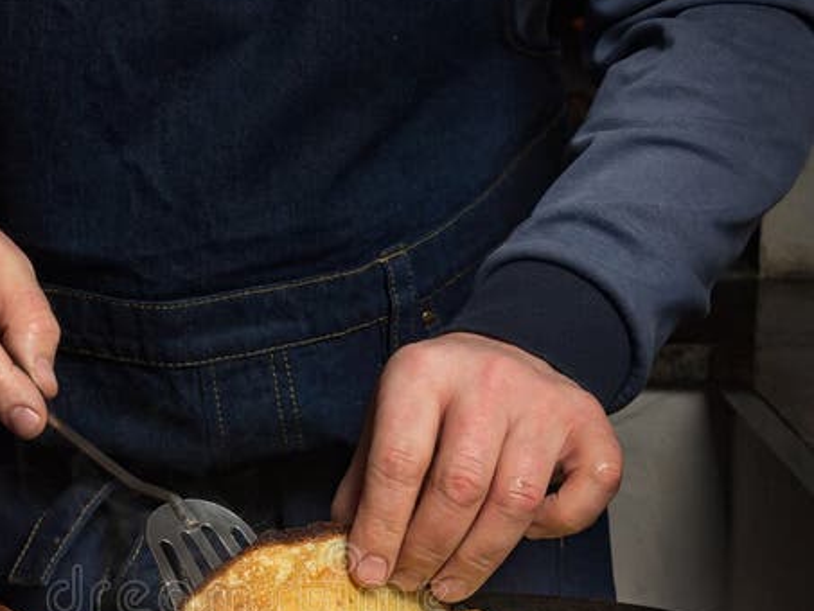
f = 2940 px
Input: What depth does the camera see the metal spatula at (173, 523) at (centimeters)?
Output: 127.2 centimeters
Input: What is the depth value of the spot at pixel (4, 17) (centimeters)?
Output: 134.9 centimeters
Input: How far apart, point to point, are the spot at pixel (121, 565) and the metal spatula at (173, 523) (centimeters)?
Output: 11.7 centimeters
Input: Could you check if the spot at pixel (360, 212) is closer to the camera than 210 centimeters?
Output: yes
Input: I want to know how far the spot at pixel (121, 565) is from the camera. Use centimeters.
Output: 138.5 centimeters
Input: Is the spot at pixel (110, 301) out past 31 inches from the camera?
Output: yes
